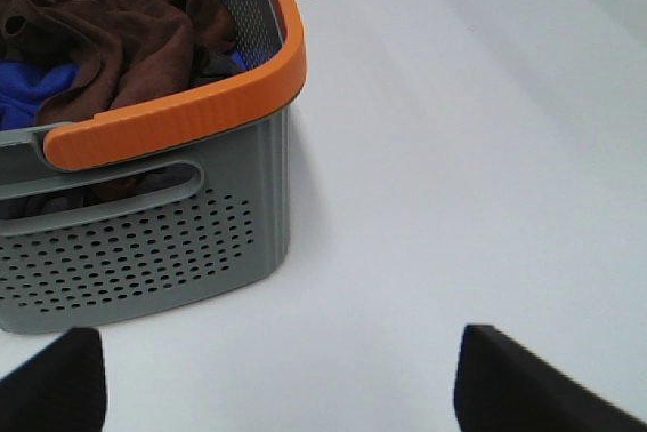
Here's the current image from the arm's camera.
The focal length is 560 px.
the blue cloth seen at (14, 89) left/right of gripper: left
jaw tips to the blue cloth seen at (14, 89) forward along the tool axis (inches): 14.1
Euclidean distance to the dark brown towel seen at (116, 32) from fingertips (inches): 16.4
the blue cloth seen at (14, 89) vertical displacement from fingertip boresight, wrist camera (inches): 0.3 up
